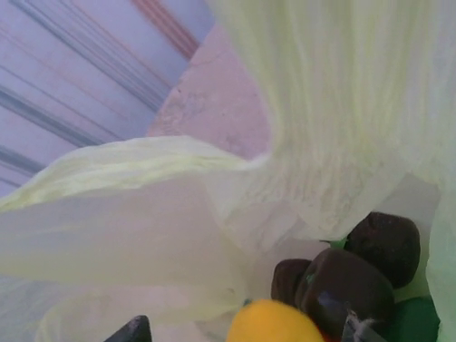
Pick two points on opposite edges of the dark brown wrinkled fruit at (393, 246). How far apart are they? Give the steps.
Physical size ~ 5.0 cm
Endpoints: (361, 221), (417, 266)
Apparent size = sqrt((417 - 361)**2 + (266 - 221)**2) = 72 px
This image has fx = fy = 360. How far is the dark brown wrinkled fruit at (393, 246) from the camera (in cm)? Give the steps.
Depth = focal length * physical size / apparent size = 360 * 5.0 / 72 = 25.0 cm
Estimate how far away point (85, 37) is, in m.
0.49
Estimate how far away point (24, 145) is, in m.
0.51
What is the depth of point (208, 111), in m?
0.48
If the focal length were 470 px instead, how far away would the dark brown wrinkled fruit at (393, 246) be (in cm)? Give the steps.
Depth = focal length * physical size / apparent size = 470 * 5.0 / 72 = 32.6 cm
